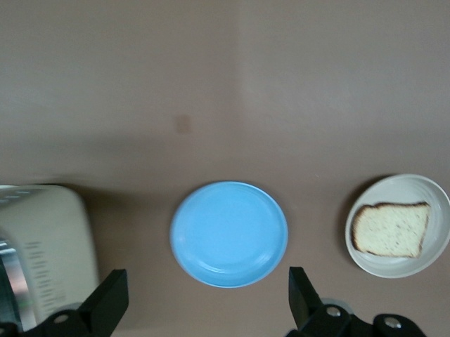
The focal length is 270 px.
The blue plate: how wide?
Approx. 8.0 inches.

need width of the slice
Approx. 5.5 inches.

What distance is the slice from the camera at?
Approx. 19.3 inches.

